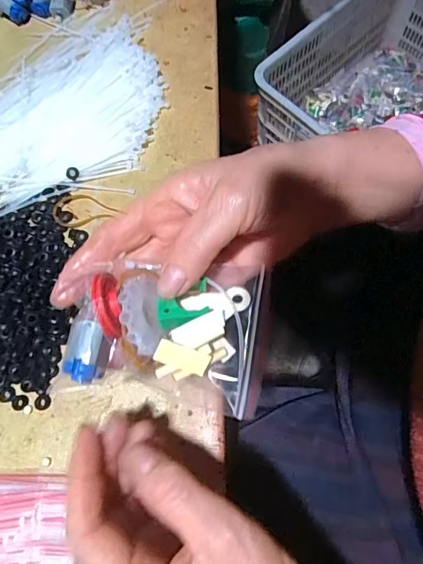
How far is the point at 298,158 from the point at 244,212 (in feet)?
0.158

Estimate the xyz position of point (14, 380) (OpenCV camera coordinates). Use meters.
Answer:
(-0.132, 0.063, 0.309)

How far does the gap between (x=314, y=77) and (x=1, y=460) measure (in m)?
1.043

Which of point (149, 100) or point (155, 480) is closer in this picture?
point (155, 480)

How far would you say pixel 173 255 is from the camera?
0.218 metres

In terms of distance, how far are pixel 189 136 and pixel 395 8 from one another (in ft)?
3.444

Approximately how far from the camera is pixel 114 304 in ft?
0.704

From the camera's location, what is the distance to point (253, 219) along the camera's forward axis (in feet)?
0.702

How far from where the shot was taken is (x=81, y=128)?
1.157 feet

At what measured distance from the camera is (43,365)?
309mm

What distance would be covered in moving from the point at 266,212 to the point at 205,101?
189mm

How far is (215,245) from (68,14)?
0.331 meters

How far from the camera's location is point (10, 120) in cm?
36.0

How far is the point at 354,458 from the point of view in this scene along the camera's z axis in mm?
381

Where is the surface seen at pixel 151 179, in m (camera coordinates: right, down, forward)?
(-0.048, -0.085, 0.346)

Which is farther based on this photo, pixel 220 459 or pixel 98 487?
pixel 220 459

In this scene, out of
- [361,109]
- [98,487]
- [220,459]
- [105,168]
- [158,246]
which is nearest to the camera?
[98,487]

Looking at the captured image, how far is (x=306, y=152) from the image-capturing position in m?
0.230

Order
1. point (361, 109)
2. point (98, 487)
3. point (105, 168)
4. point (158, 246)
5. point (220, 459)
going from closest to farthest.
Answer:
point (98, 487)
point (158, 246)
point (220, 459)
point (105, 168)
point (361, 109)

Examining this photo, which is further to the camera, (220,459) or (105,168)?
(105,168)

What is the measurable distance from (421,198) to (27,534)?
31.8 cm

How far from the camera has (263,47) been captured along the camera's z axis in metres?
0.838

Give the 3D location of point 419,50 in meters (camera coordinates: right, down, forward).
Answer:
(0.582, -0.649, 1.125)
